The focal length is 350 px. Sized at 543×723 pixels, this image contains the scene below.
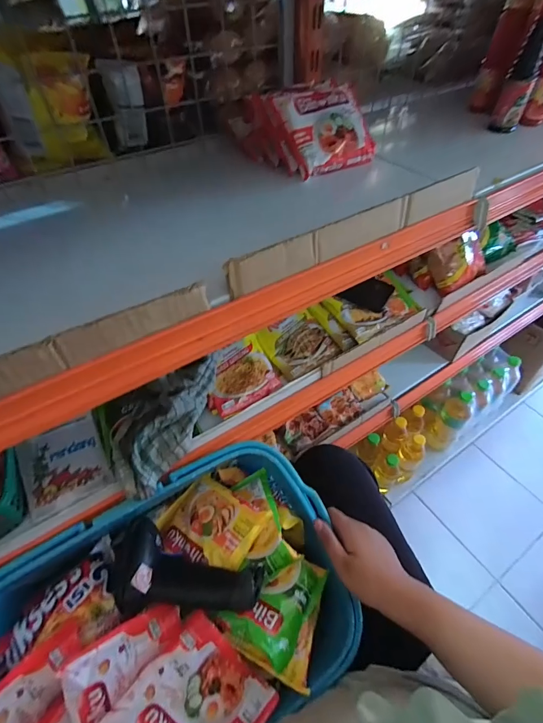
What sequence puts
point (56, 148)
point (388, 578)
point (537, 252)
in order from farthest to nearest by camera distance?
point (537, 252)
point (56, 148)
point (388, 578)

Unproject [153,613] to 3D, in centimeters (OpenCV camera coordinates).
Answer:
(-12.1, 25.9, 36.1)

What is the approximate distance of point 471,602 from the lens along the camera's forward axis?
0.942 m

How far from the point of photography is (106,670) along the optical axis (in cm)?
32.0

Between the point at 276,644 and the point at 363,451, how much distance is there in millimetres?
701

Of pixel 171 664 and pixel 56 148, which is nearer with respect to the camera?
pixel 171 664

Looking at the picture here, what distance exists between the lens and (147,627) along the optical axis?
0.349m

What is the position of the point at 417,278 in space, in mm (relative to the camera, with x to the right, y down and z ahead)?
(267, -151, 642)

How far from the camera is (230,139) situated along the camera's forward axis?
573 millimetres

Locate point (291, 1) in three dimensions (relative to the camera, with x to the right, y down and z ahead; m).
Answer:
(0.029, -0.521, 0.509)

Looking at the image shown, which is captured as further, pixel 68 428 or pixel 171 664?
pixel 68 428

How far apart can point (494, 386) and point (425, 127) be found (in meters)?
0.695

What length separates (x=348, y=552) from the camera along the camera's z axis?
40.4 cm

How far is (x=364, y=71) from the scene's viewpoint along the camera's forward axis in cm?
64.8

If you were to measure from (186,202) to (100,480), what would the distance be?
479mm

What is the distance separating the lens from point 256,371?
1.619 feet

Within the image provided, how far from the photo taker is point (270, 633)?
1.202ft

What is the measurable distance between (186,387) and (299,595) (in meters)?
0.277

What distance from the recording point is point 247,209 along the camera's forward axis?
64.6 cm

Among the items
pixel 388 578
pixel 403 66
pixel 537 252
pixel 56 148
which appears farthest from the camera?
pixel 403 66

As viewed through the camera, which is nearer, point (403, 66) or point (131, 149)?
point (131, 149)

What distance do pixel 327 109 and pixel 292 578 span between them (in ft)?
1.991
